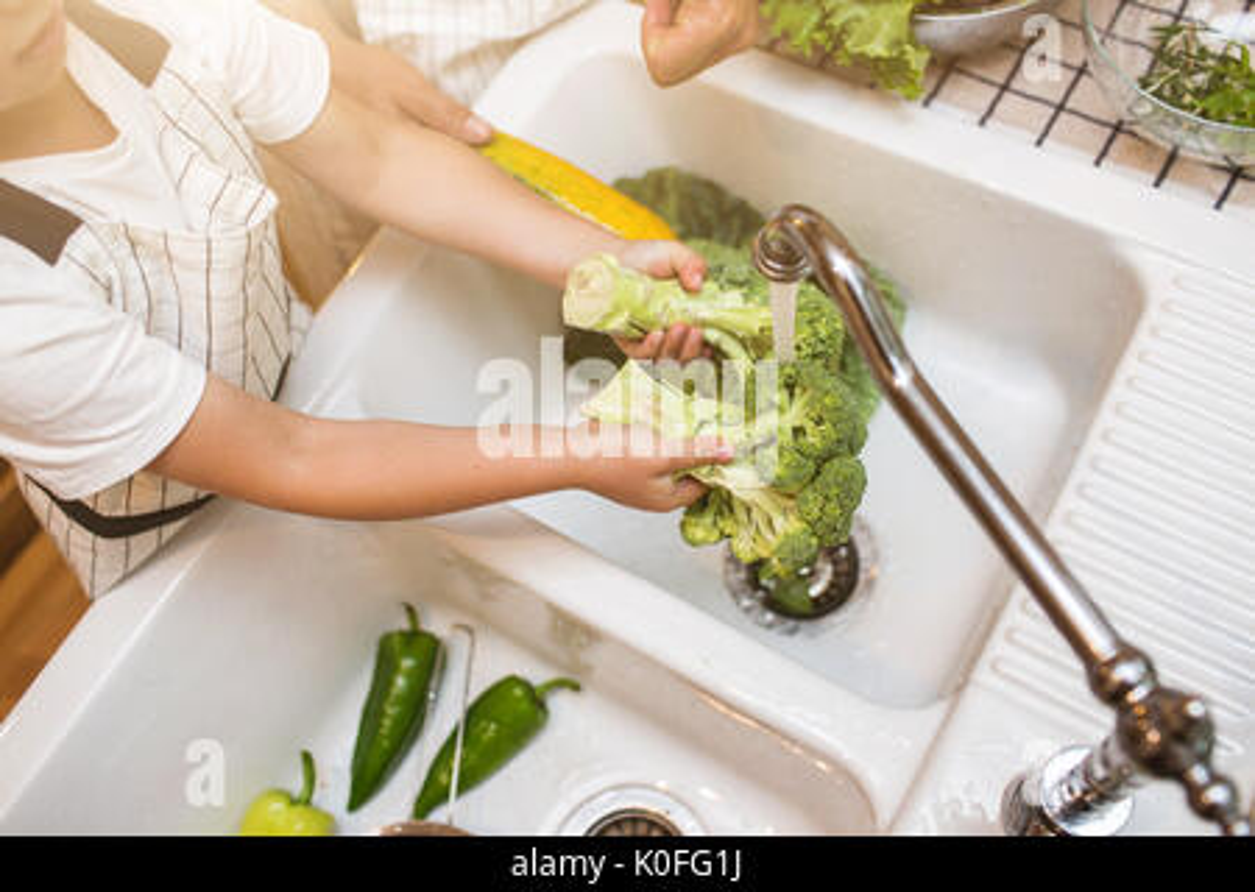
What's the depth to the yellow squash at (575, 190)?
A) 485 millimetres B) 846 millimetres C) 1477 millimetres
B
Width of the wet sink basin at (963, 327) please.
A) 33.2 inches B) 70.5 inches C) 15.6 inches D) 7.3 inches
C
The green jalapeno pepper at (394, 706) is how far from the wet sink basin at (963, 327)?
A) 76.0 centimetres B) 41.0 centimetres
B
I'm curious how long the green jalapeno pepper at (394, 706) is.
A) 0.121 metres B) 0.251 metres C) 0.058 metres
A
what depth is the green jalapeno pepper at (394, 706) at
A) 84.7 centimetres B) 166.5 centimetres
A
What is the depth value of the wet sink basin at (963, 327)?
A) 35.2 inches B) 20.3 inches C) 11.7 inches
A
